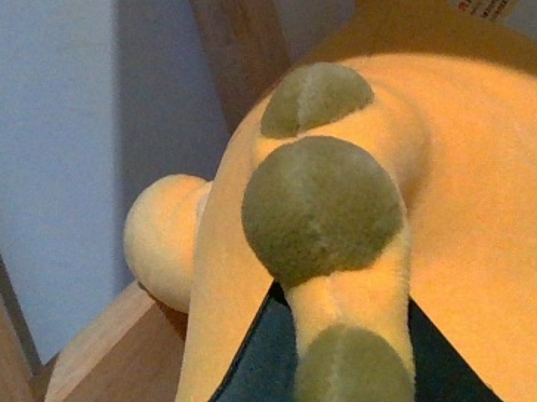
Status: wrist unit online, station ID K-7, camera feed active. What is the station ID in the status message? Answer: K-7
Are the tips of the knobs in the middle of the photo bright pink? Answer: No, they're olive green
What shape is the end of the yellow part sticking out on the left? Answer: Rounded, like a ball
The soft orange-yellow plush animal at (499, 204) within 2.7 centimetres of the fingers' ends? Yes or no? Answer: no
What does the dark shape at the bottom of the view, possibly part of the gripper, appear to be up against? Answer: The plush toy
